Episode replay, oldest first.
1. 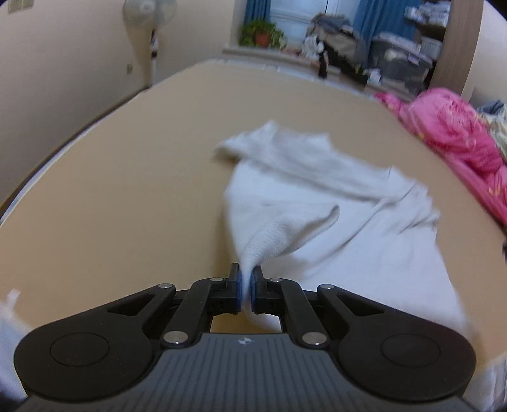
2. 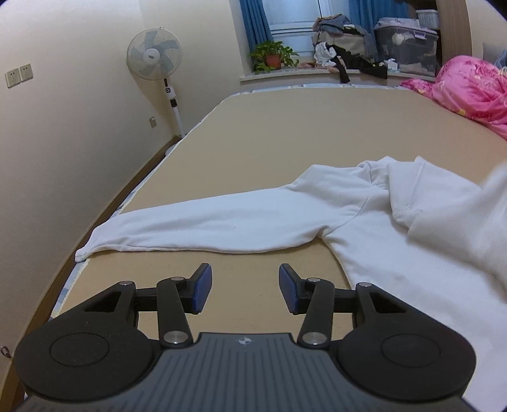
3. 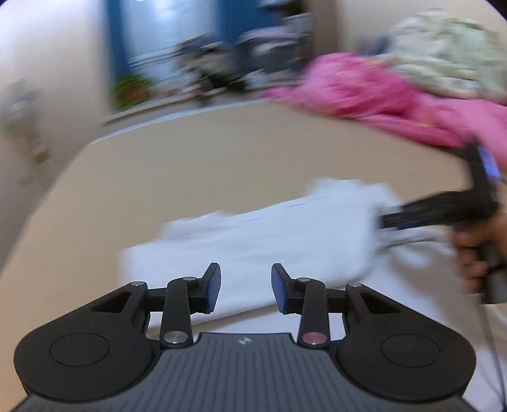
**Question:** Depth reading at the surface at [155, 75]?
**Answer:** about 223.1 centimetres

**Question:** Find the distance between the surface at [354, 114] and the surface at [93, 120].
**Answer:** about 199.3 centimetres

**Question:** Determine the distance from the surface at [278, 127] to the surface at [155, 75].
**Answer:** about 207.6 centimetres

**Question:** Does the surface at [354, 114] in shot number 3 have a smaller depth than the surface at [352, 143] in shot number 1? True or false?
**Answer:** false

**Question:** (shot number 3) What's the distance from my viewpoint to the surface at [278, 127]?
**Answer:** about 97.8 centimetres

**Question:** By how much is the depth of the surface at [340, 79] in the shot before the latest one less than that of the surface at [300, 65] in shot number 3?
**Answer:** 36.6 centimetres

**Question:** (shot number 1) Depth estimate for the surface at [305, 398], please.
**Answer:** about 4.2 centimetres

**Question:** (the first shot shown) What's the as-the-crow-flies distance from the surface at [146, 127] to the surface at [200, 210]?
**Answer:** about 37.2 centimetres

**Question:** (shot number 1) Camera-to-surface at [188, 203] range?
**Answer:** about 41.9 centimetres

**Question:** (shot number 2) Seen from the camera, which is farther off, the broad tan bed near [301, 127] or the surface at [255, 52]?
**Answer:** the surface at [255, 52]

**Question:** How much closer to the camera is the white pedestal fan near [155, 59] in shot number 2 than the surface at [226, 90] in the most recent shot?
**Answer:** 46.3 centimetres

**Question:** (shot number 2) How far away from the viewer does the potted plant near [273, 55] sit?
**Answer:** about 201.8 centimetres

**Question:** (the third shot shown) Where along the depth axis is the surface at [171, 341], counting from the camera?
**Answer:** about 6.1 centimetres

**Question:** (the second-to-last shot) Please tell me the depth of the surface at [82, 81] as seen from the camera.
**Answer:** about 112.0 centimetres

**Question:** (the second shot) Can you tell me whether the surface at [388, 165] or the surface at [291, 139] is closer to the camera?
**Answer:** the surface at [388, 165]

